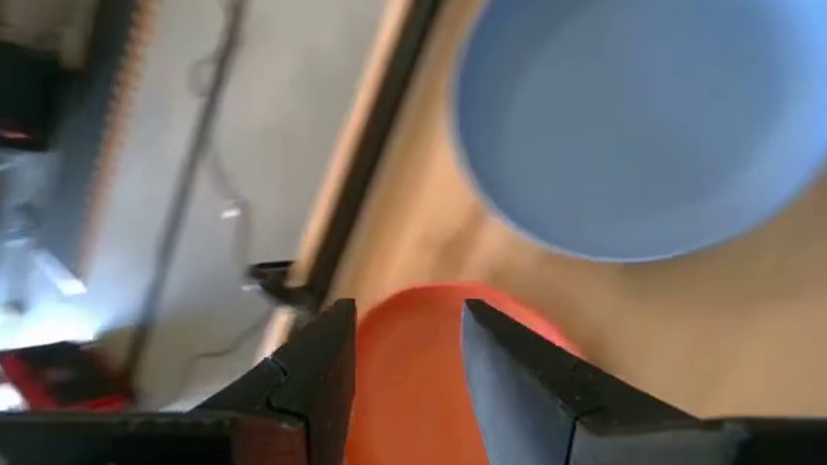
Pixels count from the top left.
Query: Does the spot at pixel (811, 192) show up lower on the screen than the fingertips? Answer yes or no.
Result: No.
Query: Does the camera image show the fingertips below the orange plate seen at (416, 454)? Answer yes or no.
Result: No.
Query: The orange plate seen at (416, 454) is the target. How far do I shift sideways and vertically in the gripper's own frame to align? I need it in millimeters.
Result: Right 22 millimeters, then down 210 millimeters.
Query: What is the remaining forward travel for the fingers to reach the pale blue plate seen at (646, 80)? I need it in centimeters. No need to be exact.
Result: 19 centimeters.
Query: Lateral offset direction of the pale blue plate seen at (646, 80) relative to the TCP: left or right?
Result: Right.
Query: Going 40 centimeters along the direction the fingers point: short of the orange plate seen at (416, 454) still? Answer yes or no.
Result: No.
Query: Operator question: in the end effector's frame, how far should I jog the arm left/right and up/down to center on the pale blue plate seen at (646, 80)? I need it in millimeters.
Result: Right 150 millimeters, then up 49 millimeters.
